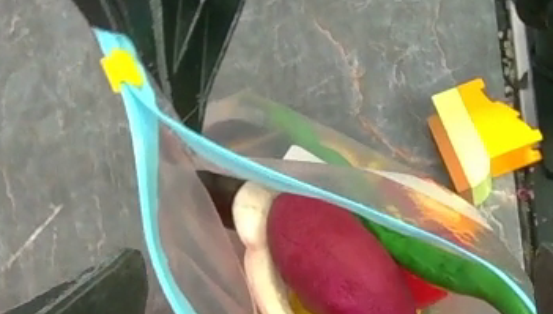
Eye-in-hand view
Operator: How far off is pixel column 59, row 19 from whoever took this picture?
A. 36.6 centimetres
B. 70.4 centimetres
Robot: B
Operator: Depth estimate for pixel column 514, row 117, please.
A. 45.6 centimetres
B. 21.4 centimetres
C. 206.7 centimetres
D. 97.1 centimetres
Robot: A
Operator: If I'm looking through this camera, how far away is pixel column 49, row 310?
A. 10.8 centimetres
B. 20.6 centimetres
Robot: A
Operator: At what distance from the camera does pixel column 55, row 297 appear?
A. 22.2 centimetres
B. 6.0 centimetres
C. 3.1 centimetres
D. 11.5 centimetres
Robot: D
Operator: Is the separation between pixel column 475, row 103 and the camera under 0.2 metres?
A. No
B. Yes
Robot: A
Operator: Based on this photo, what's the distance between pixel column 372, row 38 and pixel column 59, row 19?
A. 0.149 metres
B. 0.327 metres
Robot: B
